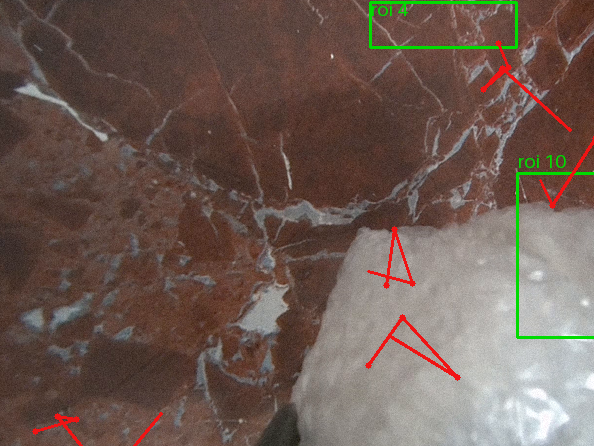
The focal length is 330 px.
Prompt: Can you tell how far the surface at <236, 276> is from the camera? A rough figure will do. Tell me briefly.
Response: Maybe 13 cm.

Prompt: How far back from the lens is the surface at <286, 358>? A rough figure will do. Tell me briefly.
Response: The camera is 13 cm from the surface at <286, 358>.

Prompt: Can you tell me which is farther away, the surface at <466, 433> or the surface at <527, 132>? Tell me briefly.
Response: Probably the surface at <527, 132>.

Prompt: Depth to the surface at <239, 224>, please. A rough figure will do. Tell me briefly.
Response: It's roughly 13 cm from the lens.

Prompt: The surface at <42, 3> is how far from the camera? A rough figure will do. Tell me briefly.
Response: 13 cm.

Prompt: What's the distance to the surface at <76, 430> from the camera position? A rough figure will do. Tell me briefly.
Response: I'd estimate 12 cm.

